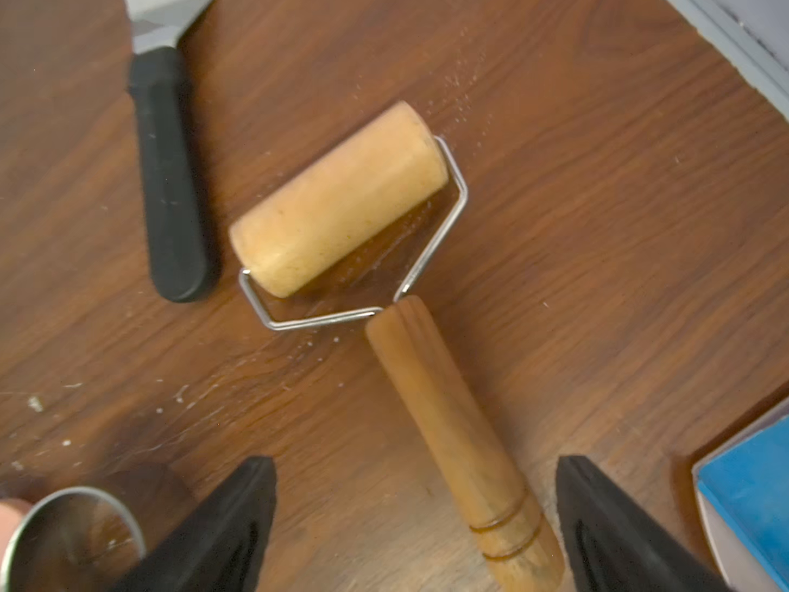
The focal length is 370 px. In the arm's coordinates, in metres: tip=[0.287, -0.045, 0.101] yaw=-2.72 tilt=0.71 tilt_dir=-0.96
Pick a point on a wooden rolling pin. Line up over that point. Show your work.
Wooden rolling pin: at (339, 200)
Spot straight below the gripper: (414, 435)
Offset right in the image ≈ -0.030 m
Offset up in the image ≈ 0.091 m
Image right, in the arm's axes = (cos(yaw), sin(yaw)) = (cos(-2.72), sin(-2.72)) = (-0.912, -0.409)
Image up, in the arm's axes = (-sin(yaw), cos(yaw)) = (0.409, -0.912)
Move = offset right × image right + offset up × image up = -0.030 × (-0.912, -0.409) + 0.091 × (0.409, -0.912) = (0.065, -0.071) m
Goal = tip + move = (0.287, -0.045) + (0.065, -0.071) = (0.352, -0.116) m
Length of the move = √(0.065² + (-0.071)²) = 0.096 m
Lined up before the move (within 0.02 m)? 0.096 ≥ 0.02, so no
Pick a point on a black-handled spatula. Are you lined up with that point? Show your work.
Black-handled spatula: at (171, 167)
Spot straight below the gripper: (414, 435)
Offset right in the image ≈ -0.133 m
Offset up in the image ≈ 0.123 m
Image right, in the arm's axes = (cos(yaw), sin(yaw)) = (cos(-2.72), sin(-2.72)) = (-0.912, -0.409)
Image up, in the arm's axes = (-sin(yaw), cos(yaw)) = (0.409, -0.912)
Move = offset right × image right + offset up × image up = -0.133 × (-0.912, -0.409) + 0.123 × (0.409, -0.912) = (0.172, -0.058) m
Goal = tip + move = (0.287, -0.045) + (0.172, -0.058) = (0.459, -0.103) m
Length of the move = √(0.172² + (-0.058)²) = 0.182 m
Lined up (within 0.02 m)? 0.182 ≥ 0.02, so no
